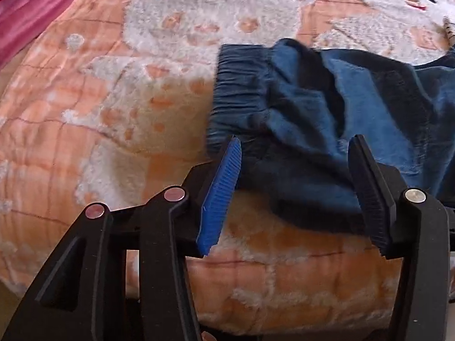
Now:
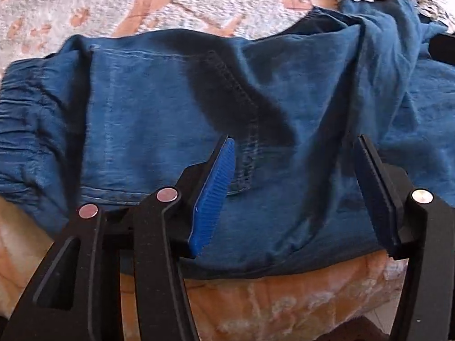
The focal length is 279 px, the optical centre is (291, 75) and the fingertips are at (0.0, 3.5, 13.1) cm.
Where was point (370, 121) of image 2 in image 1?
out of view
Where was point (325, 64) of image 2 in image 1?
out of view
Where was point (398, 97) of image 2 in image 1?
out of view
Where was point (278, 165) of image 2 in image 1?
[439, 156]
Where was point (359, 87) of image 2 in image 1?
out of view
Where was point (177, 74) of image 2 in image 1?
[371, 82]
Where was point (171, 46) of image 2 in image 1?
[360, 62]
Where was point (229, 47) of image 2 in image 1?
[408, 70]
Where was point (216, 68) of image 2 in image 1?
[397, 84]
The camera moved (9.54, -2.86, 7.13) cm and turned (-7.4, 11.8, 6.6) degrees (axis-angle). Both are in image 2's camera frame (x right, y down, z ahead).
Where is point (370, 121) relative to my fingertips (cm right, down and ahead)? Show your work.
Match in image 1: out of view, so can't triangulate
Estimated depth ≈ 20.6 cm
Right of the camera ≈ 6.1 cm
Down from the camera ≈ 3.5 cm
From the fingertips = (right, down, depth) - fingertips = (6.1, 3.5, 20.6) - (0.0, 3.5, 13.1) = (6.1, 0.0, 7.5) cm
Would closing now pinch that exact spot? no
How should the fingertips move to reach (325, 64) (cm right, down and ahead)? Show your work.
Match in image 1: out of view, so can't triangulate
Estimated depth ≈ 19.4 cm
Right of the camera = (x - centre x) · depth / focal length = (325 - 291) · 19.4 / 279 = 2.4 cm
Down from the camera = (y - centre y) · depth / focal length = (64 - 75) · 19.4 / 279 = -0.8 cm
From the fingertips = (right, down, depth) - fingertips = (2.4, -0.8, 19.4) - (0.0, 3.5, 13.1) = (2.4, -4.3, 6.3) cm
Would closing now pinch that exact spot? no
